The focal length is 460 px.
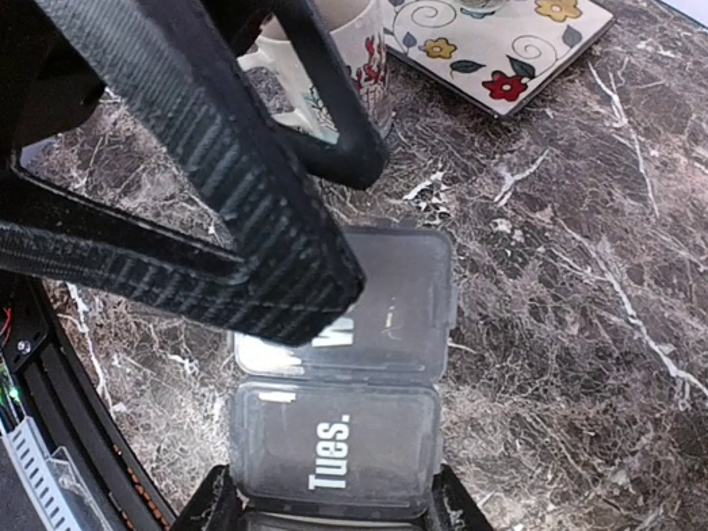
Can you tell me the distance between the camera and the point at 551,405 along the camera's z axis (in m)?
0.28

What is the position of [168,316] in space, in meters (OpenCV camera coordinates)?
(-0.153, 0.043, 0.363)

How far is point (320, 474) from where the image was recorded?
0.270 feet

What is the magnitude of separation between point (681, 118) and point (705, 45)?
0.434 ft

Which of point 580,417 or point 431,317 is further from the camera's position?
point 580,417

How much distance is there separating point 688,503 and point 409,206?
1.013 feet

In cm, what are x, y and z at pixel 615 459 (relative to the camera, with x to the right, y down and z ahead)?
(17.6, 13.0, 26.0)

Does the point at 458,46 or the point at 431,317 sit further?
the point at 458,46

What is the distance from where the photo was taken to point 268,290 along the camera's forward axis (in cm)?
6.8

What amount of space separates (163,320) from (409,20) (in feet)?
1.23

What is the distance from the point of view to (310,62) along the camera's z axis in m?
0.12

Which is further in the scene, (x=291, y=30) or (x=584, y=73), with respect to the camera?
(x=584, y=73)

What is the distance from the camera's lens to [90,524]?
0.982 ft

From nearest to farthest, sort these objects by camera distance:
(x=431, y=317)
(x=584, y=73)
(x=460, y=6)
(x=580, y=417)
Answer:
(x=431, y=317) → (x=580, y=417) → (x=584, y=73) → (x=460, y=6)

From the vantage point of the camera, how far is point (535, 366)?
0.30 m

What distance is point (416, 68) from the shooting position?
0.39 metres

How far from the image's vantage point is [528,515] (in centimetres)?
25.9

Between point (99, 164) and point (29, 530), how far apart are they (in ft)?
1.27

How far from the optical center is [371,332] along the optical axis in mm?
82

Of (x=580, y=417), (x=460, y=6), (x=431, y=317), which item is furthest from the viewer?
(x=460, y=6)

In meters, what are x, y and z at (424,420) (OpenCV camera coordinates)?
(0.013, 0.028, 0.082)

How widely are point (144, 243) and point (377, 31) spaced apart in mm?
272

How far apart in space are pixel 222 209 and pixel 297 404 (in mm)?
40
